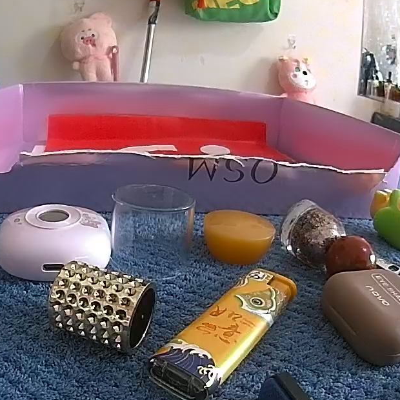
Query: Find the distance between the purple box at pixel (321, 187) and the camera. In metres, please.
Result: 0.267
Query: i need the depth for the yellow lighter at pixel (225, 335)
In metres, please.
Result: 0.126
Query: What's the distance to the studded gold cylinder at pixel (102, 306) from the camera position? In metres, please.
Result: 0.118
